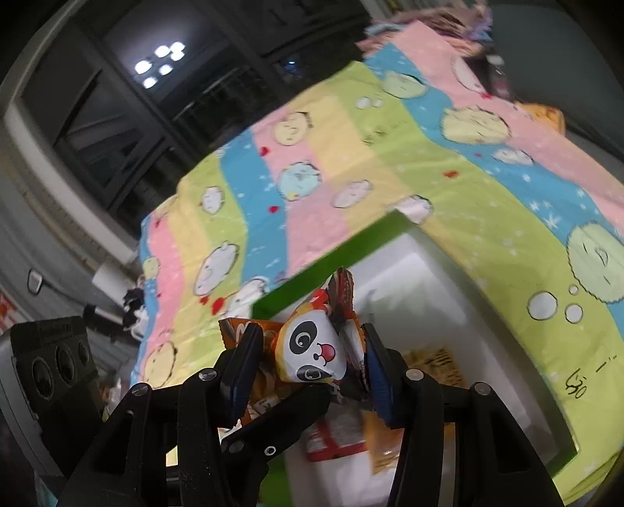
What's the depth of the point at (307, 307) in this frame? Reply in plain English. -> The depth of the point at (307, 307) is 11.2 cm.
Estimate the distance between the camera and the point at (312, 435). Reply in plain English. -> The range from the camera to the point at (312, 435) is 17.7 cm.
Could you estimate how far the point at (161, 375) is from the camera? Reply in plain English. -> The z-distance from the camera to the point at (161, 375) is 41.9 cm.
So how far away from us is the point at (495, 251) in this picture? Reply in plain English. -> The z-distance from the camera to the point at (495, 251) is 20.7 cm.
